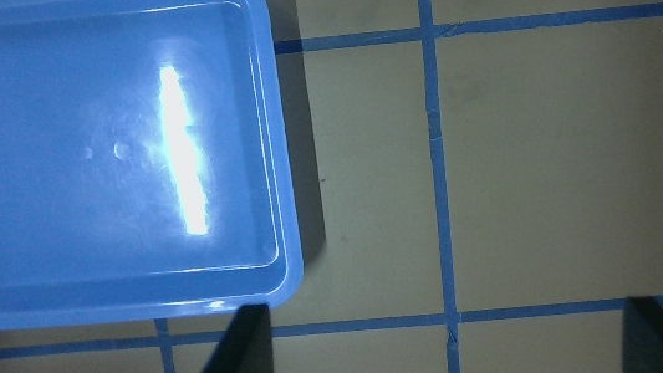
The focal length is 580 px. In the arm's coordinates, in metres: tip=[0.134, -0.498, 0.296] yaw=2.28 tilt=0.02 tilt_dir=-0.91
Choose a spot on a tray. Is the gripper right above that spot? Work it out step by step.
Tray: pixel (147, 208)
Spot straight below the gripper: (424, 136)
Gap right in the image ≈ -0.226 m
Gap up in the image ≈ -0.053 m
Image right, in the arm's axes = (cos(yaw), sin(yaw)) = (cos(2.28), sin(2.28)) = (-0.651, 0.759)
Image up, in the arm's axes = (-sin(yaw), cos(yaw)) = (-0.759, -0.651)
Move = gap right · image right + gap up · image up = -0.226 · (-0.651, 0.759) + (-0.053) · (-0.759, -0.651) = (0.187, -0.137) m
New position = tip + move = (0.134, -0.498) + (0.187, -0.137) = (0.321, -0.635) m
Length of the move = √(0.187² + (-0.137)²) = 0.232 m
Lined up (within 0.02 m)? 0.232 ≥ 0.02, so no
